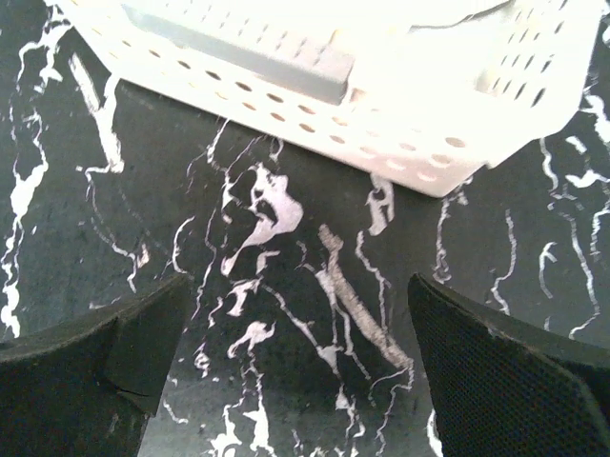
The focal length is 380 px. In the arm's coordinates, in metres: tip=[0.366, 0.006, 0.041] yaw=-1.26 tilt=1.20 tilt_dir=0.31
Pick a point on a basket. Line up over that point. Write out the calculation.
Basket: pixel (417, 119)
Going straight down, the gripper lands at: (299, 293)
Offset right in the image ≈ 0.040 m
Offset up in the image ≈ 0.046 m
Image right, in the arm's axes = (cos(yaw), sin(yaw)) = (cos(-1.26), sin(-1.26)) = (0.306, -0.952)
Image up, in the arm's axes = (-sin(yaw), cos(yaw)) = (0.952, 0.306)
Move = offset right × image right + offset up × image up = 0.040 × (0.306, -0.952) + 0.046 × (0.952, 0.306) = (0.056, -0.024) m
New position = tip + move = (0.366, 0.006) + (0.056, -0.024) = (0.422, -0.018) m
Distance to move = √(0.056² + (-0.024)²) = 0.061 m
Lined up before the move (within 0.02 m)? 0.061 ≥ 0.02, so no
